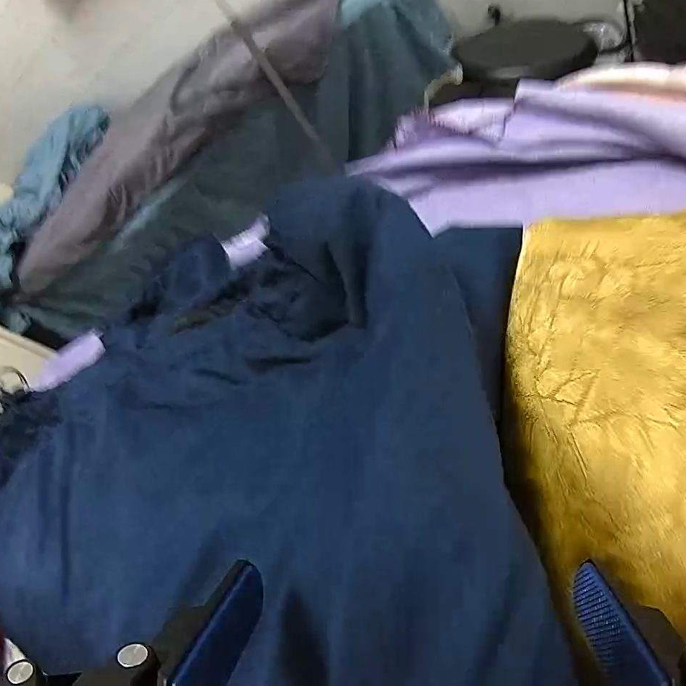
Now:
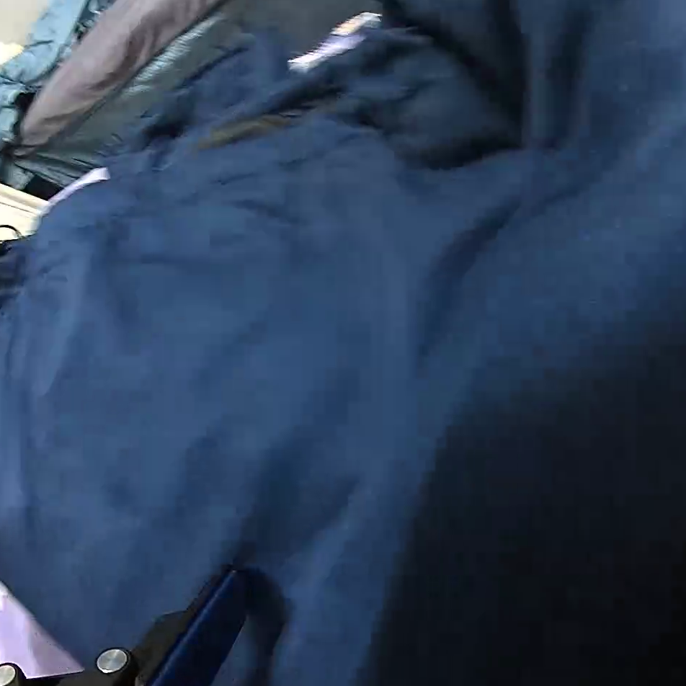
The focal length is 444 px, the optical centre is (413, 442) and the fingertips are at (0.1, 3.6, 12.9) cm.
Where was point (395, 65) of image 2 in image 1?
[280, 282]
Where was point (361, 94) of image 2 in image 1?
[262, 300]
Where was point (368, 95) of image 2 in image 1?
[266, 300]
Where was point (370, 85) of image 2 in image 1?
[266, 293]
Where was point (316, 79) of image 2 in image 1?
[237, 280]
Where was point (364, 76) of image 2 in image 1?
[262, 287]
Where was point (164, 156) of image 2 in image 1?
[148, 332]
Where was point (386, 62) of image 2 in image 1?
[274, 279]
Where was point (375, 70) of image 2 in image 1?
[268, 284]
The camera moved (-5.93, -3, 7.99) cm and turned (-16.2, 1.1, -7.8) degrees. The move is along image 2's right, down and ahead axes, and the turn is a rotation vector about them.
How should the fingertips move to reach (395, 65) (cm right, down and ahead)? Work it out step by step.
Match in image 1: (280, 282)
Lens distortion: too large to triangulate
Estimated depth ≈ 15.6 cm
Right of the camera ≈ -0.9 cm
Down from the camera ≈ -18.2 cm
Offset = (right, down, depth) - fingertips = (-0.9, -18.2, 15.6) - (0.1, 3.6, 12.9) = (-1.0, -21.8, 2.7) cm
Between the fingers? no
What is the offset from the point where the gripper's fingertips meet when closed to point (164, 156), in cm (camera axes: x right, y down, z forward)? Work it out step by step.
Match in image 1: (148, 332)
Lens distortion: too large to triangulate
Estimated depth ≈ 19.4 cm
Right of the camera ≈ -15.0 cm
Down from the camera ≈ -17.2 cm
Offset = (right, down, depth) - fingertips = (-15.0, -17.2, 19.4) - (0.1, 3.6, 12.9) = (-15.1, -20.8, 6.5) cm
Between the fingers? no
